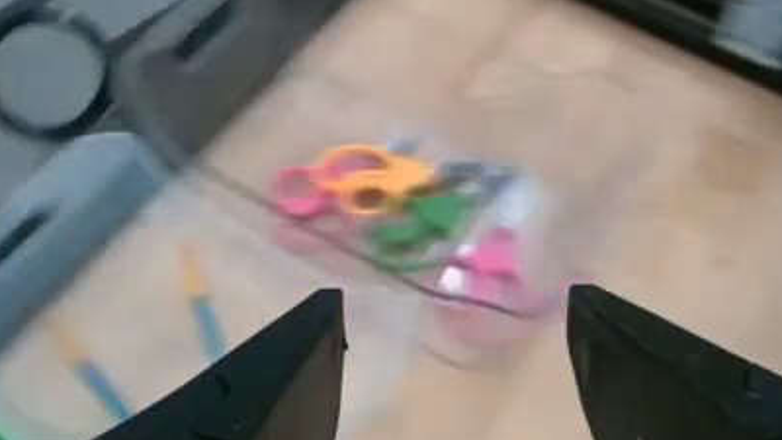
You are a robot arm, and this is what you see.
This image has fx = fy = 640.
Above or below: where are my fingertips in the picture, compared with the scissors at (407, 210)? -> Below.
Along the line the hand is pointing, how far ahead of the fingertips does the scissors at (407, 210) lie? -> 27.6 cm.
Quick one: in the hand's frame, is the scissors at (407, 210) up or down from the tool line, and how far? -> 9.0 cm down.
